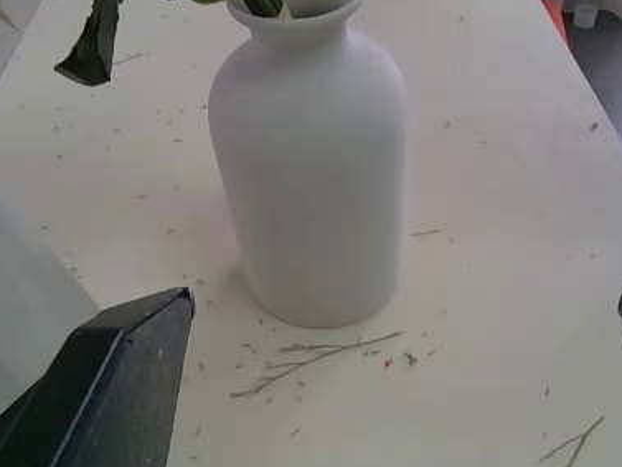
Query: Judging from the image, how far is the surface at (89, 28) from the surface at (122, 311) in centimeters?
Result: 15.0 centimetres.
Query: How far into the scene is the rounded vase at (309, 162), counting from the camera in centimeters?
Result: 23.0 centimetres.
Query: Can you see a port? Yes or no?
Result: No.
